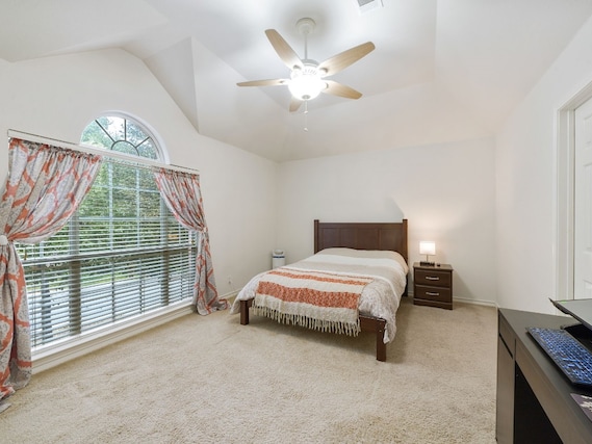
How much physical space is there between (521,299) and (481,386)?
133 cm

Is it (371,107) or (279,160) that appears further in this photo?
(279,160)

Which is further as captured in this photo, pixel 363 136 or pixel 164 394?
pixel 363 136

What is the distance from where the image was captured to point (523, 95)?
2596 mm

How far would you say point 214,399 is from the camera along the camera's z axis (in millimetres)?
1792

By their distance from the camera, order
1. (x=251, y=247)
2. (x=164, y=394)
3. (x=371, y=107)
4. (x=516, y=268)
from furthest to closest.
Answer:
(x=251, y=247) → (x=371, y=107) → (x=516, y=268) → (x=164, y=394)

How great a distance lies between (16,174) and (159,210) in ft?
4.34

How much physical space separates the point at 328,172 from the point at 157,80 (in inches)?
122

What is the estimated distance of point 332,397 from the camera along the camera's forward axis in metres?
1.81

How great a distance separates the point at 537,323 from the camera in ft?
3.88

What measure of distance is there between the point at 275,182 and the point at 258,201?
29.3 inches

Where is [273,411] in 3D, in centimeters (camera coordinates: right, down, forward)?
(-16, 127, 169)

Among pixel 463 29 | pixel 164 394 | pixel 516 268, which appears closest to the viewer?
pixel 164 394

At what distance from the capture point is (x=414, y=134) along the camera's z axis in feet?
13.4

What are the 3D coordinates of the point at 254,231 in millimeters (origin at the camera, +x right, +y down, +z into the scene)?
(-792, 175, 4735)

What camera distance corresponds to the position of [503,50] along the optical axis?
7.27 ft

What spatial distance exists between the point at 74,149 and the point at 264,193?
3.11 m

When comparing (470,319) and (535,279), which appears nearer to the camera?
(535,279)

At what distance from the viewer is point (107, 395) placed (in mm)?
1828

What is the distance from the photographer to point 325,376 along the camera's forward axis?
6.73ft

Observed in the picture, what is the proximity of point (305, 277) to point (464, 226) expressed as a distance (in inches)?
109

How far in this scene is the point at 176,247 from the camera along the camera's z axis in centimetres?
331

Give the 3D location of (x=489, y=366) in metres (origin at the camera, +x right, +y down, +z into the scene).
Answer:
(1.64, 1.23, 2.18)
